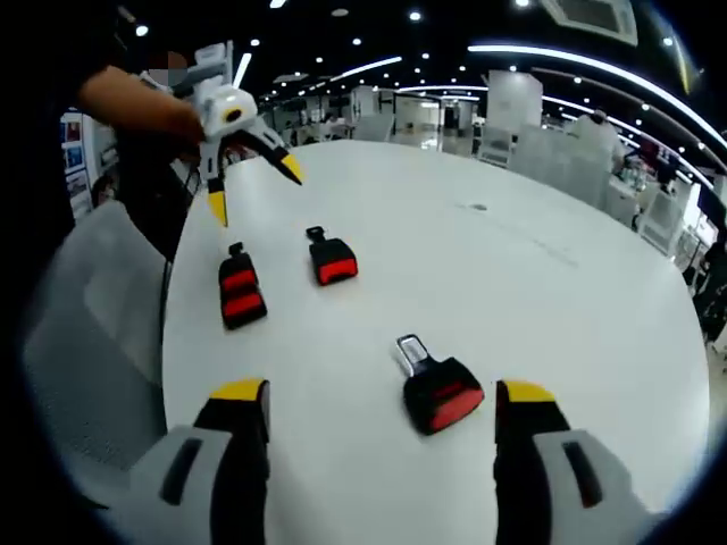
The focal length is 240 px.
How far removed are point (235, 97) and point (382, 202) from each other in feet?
1.187

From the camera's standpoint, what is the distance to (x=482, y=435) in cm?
14.1

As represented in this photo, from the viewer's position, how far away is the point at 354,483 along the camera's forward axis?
119mm

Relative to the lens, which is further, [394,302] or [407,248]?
[407,248]

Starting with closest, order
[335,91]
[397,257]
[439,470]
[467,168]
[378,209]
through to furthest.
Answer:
[439,470]
[397,257]
[378,209]
[467,168]
[335,91]

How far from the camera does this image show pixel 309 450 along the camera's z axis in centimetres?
13.8

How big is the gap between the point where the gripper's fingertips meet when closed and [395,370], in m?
0.073

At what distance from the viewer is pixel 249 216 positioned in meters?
0.479

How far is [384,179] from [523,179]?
59.0 centimetres

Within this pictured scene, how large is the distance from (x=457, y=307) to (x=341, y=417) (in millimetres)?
166

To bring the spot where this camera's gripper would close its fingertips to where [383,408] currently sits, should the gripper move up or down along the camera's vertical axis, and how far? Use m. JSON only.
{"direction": "down", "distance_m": 0.039}

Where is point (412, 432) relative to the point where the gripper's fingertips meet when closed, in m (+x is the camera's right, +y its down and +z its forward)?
(0.026, 0.052, 0.025)

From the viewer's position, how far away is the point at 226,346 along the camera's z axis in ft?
0.687

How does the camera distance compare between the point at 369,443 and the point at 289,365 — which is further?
the point at 289,365

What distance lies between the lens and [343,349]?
0.700 ft

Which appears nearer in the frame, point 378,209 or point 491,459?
point 491,459

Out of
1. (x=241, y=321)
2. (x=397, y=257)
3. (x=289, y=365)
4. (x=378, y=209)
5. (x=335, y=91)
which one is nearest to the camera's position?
(x=289, y=365)

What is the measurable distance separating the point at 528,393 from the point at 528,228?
0.457m

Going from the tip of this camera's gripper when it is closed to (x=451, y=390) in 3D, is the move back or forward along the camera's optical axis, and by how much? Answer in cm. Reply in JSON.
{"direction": "forward", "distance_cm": 2.2}

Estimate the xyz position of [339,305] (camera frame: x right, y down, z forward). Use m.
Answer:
(-0.036, 0.030, 0.257)

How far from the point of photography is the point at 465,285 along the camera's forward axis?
0.280 m

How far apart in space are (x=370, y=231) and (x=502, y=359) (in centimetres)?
28.2

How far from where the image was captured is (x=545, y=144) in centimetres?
68.5

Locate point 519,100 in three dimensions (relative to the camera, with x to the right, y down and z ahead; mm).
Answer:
(2715, -3279, 2845)

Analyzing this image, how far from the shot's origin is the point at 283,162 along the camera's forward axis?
0.290 meters

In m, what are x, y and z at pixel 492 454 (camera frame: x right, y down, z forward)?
(0.091, 0.133, 0.127)

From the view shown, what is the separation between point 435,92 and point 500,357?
6888 mm
